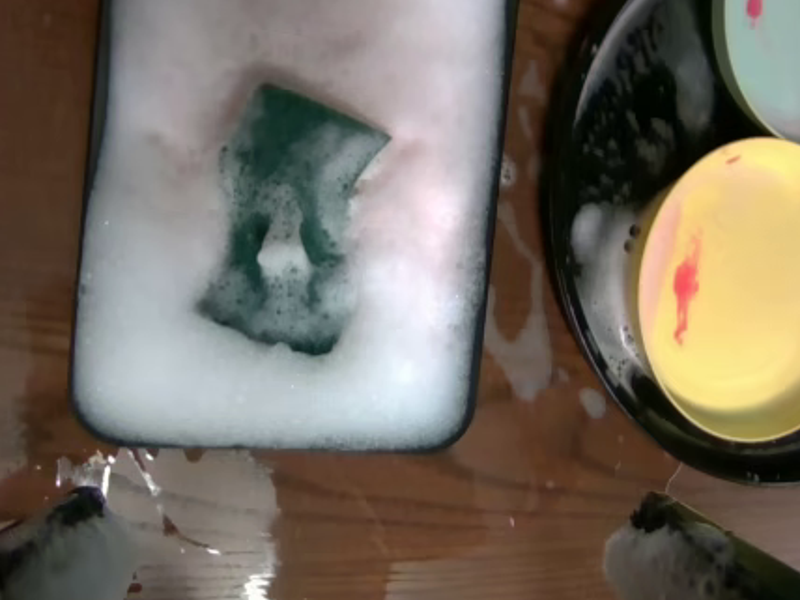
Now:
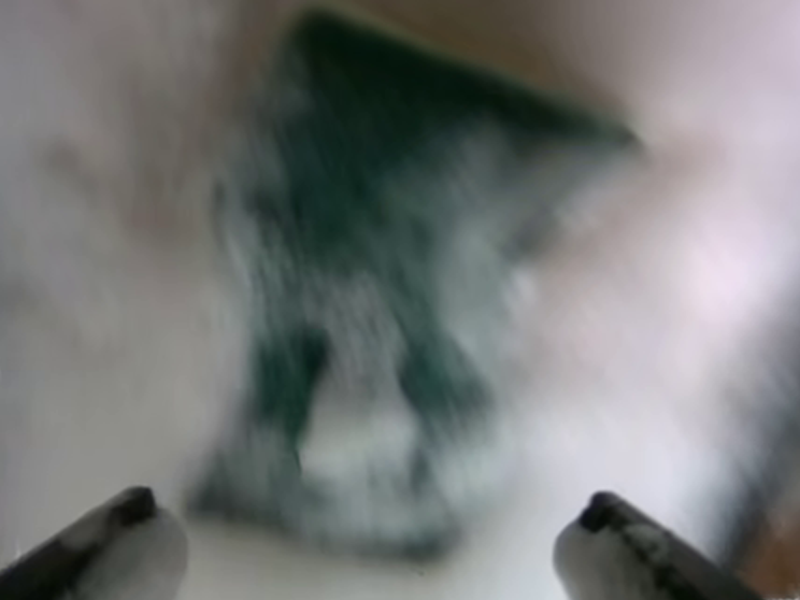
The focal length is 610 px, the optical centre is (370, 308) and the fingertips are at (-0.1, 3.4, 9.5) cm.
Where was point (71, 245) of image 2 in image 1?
[155, 176]
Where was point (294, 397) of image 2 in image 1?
[250, 253]
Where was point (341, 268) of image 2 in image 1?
[275, 182]
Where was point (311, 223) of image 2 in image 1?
[262, 163]
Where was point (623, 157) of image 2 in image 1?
[387, 144]
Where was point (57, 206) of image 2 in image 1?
[151, 158]
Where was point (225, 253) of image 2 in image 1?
[223, 179]
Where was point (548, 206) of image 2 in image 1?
[359, 165]
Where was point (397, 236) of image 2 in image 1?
[299, 169]
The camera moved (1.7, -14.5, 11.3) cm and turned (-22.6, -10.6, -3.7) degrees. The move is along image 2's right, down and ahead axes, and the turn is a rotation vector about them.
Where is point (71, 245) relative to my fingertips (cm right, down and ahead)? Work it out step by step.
In image 1: (155, 176)
Lens distortion: small
With the camera's turn undone = (155, 176) rotated by (22.6, 10.6, 3.7) degrees = (267, -114)
Disparity in y = -114 - 245 = -359 px
Pixels from centre = -114 - 308 = -422 px
Depth = (focal length × move down - pixels from centre × move ahead) / disparity = (610 × (-14.5) - (-422) × 11.3) / (-359) = (-8845 - (-4768.6)) / (-359) = -4076.4 / (-359) = 11.4 cm
Right of the camera = (x - centre x) × depth / focal length = (71 - 370) × 11.4 / 610 = -5.6 cm
Down from the camera = (y - centre y) × depth / focal length = (245 - 308) × 11.4 / 610 = -1.2 cm
Offset = (right, down, depth) - fingertips = (-5.6, -1.2, 11.4) - (-0.1, 3.4, 9.5) = (-5.5, -4.6, 1.9) cm
Would the fingertips close on that exact spot? no
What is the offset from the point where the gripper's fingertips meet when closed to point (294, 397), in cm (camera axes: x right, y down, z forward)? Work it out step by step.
In image 1: (250, 253)
Lens distortion: small
With the camera's turn undone = (250, 253) rotated by (22.6, 10.6, 3.7) degrees = (371, -15)
Disparity in y = -15 - 397 = -412 px
Pixels from centre = -15 - 308 = -323 px
Depth = (focal length × move down - pixels from centre × move ahead) / disparity = (610 × (-14.5) - (-323) × 11.3) / (-412) = (-8845 - (-3649.9)) / (-412) = -5195.1 / (-412) = 12.6 cm
Right of the camera = (x - centre x) × depth / focal length = (294 - 370) × 12.6 / 610 = -1.6 cm
Down from the camera = (y - centre y) × depth / focal length = (397 - 308) × 12.6 / 610 = 1.8 cm
Offset = (right, down, depth) - fingertips = (-1.6, 1.8, 12.6) - (-0.1, 3.4, 9.5) = (-1.5, -1.6, 3.1) cm
Would the fingertips close on that exact spot? no
